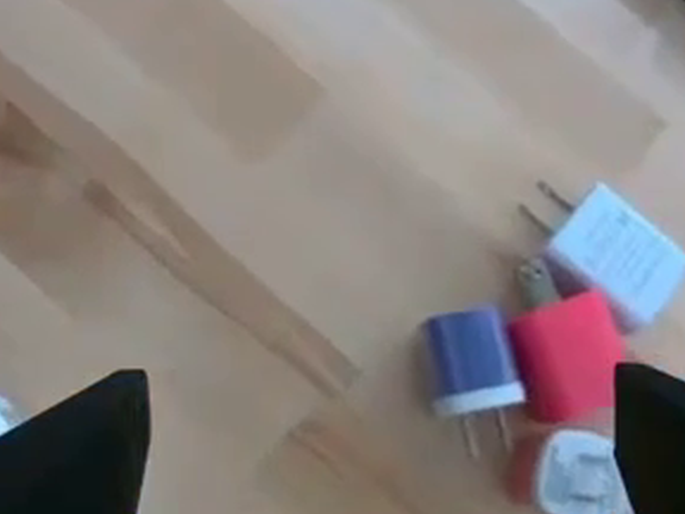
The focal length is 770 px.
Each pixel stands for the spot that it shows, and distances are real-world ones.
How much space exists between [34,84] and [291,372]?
0.149 m

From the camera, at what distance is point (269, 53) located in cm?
31.4

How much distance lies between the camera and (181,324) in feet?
0.932

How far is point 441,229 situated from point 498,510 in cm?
10.7

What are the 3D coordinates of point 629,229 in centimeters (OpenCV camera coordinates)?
(10.5, -1.0, 28.8)

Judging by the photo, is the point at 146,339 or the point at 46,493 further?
the point at 146,339

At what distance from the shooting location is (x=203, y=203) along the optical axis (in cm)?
29.6

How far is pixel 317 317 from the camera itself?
290mm

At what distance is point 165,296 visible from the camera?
28.6 cm

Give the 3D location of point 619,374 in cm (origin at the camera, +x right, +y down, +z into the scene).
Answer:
(3.8, 1.6, 10.8)

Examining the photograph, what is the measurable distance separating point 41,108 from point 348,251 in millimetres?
130

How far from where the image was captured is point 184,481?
27.1cm

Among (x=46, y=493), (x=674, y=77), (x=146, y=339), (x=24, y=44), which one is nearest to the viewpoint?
(x=46, y=493)

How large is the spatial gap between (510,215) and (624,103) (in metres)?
0.072

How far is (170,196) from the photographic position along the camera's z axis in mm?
295

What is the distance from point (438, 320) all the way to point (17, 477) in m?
0.207

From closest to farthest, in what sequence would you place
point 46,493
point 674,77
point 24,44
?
1. point 46,493
2. point 24,44
3. point 674,77

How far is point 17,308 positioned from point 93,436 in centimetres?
21.4

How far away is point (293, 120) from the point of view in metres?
0.308

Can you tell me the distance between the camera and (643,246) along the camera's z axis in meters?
0.287

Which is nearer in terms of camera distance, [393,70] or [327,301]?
[327,301]

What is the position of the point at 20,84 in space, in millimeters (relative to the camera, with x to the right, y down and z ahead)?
(-125, -67, 299)
